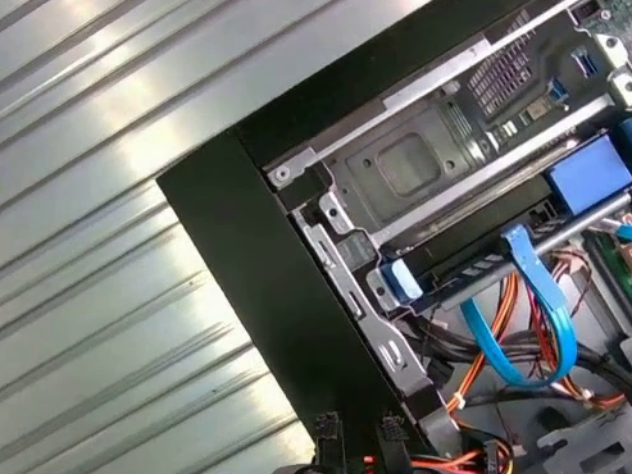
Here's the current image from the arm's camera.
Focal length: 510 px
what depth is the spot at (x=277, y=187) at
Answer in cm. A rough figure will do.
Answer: approximately 19 centimetres
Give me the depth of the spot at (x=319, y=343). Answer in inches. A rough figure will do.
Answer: approximately 7 inches
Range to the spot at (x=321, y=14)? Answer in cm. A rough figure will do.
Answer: approximately 36 centimetres
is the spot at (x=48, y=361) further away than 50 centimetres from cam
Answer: no
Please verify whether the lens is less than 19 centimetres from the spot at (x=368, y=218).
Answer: no
